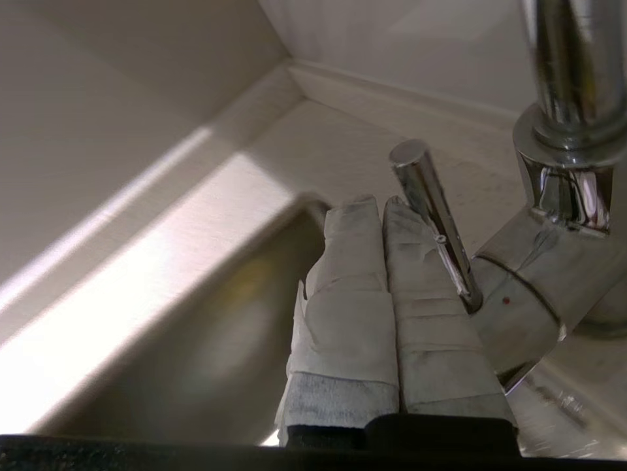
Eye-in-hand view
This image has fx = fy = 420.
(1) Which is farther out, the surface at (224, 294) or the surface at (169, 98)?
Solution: the surface at (169, 98)
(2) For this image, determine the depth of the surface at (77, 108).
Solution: ~19.4 inches
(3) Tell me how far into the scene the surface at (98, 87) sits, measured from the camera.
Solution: ~19.4 inches
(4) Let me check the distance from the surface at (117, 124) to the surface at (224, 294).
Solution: ~10.1 inches
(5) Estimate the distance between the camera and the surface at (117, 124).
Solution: ~20.4 inches
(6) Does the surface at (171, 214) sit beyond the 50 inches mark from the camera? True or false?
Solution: false
